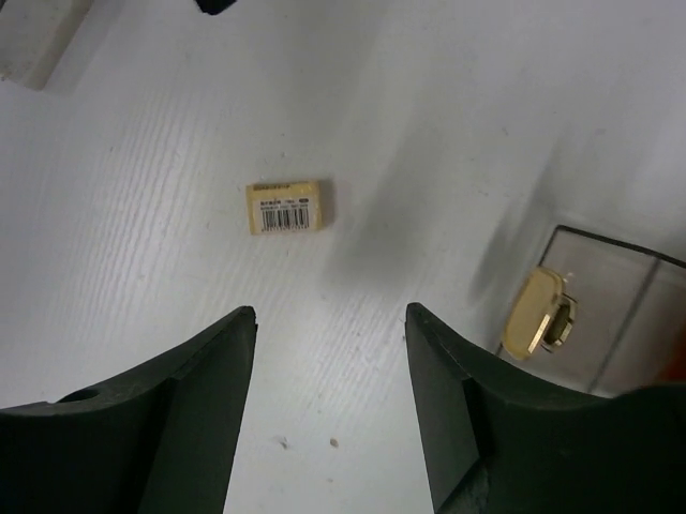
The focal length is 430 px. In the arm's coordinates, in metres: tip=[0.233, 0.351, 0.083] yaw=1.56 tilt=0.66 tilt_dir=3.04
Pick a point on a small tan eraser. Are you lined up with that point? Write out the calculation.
Small tan eraser: pixel (280, 208)
Spot straight below the gripper: (326, 273)
Offset right in the picture ≈ -0.019 m
Offset up in the picture ≈ 0.034 m
Picture right, in the arm's axes = (cos(yaw), sin(yaw)) = (cos(1.56), sin(1.56)) = (0.011, 1.000)
Picture up, in the arm's axes = (-sin(yaw), cos(yaw)) = (-1.000, 0.011)
Move = offset right * picture right + offset up * picture up = -0.019 * (0.011, 1.000) + 0.034 * (-1.000, 0.011) = (-0.034, -0.019) m
Goal = tip + move = (0.233, 0.351) + (-0.034, -0.019) = (0.199, 0.332) m
Distance to move = sqrt((-0.034)^2 + (-0.019)^2) = 0.039 m
Lined up (within 0.02 m)? 0.039 >= 0.02, so no
